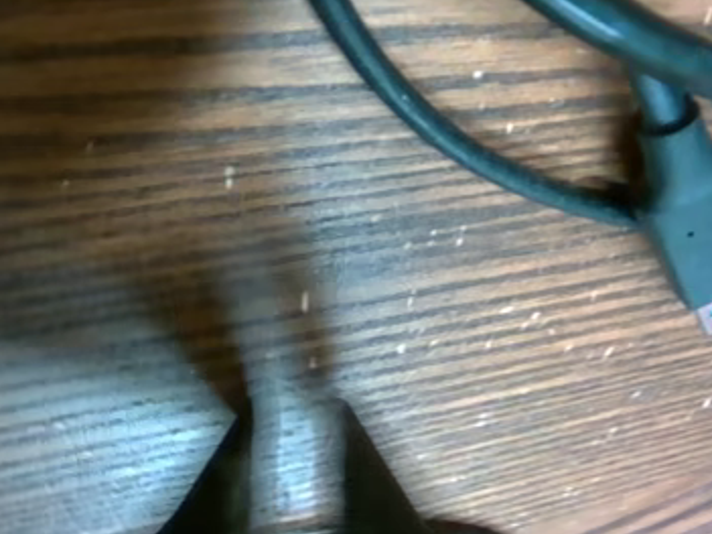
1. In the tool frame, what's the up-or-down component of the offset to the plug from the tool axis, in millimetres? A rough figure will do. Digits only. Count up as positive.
+35
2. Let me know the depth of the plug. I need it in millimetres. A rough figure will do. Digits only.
81
